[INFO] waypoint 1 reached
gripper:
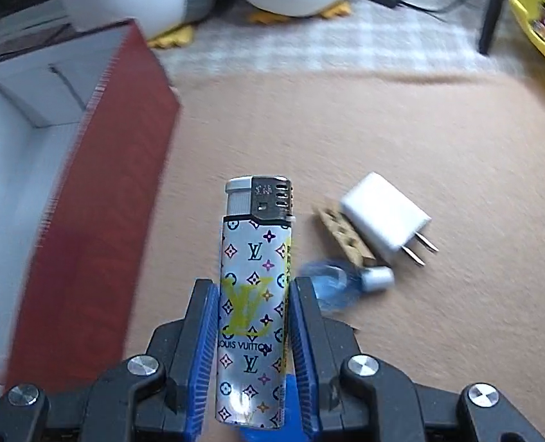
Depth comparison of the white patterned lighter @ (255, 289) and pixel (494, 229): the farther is pixel (494, 229).
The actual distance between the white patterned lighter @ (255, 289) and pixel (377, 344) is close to 0.135 m.
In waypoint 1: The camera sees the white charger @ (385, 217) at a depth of 0.232 m.
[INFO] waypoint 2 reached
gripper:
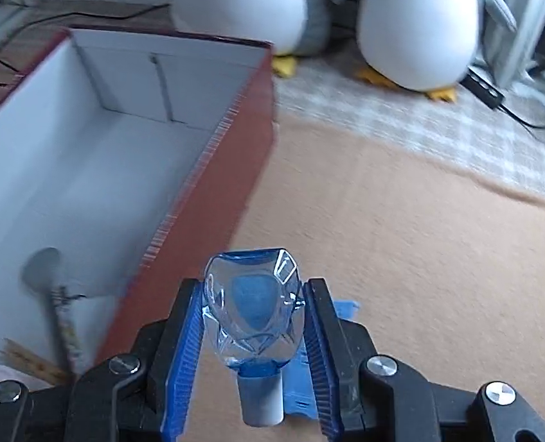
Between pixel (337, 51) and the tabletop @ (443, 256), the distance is 0.261 m.
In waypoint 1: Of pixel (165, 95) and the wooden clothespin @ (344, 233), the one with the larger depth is pixel (165, 95).
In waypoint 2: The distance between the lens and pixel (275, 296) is 0.111 m.
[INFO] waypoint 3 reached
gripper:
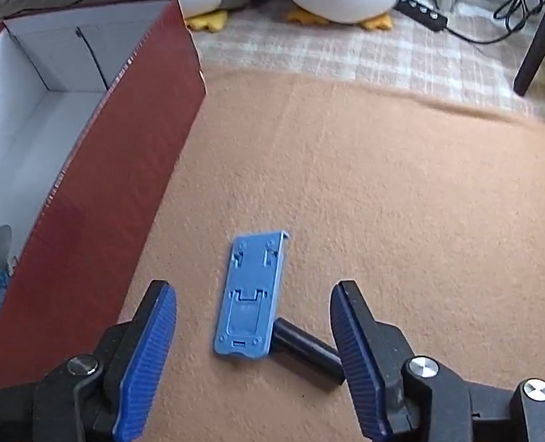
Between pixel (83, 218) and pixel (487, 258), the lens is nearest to pixel (83, 218).
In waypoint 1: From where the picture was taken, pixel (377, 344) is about 0.222 m away.
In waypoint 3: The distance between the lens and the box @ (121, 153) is 0.213 m.
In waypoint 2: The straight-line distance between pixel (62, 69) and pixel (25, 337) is 0.222 m.
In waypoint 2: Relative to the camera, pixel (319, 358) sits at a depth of 0.088 m.
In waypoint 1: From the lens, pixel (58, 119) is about 0.355 m away.
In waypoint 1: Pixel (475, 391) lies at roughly 0.069 m from the camera.
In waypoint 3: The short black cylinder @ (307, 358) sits 0.211 m from the camera.
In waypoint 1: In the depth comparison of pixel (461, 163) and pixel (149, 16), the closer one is pixel (461, 163).
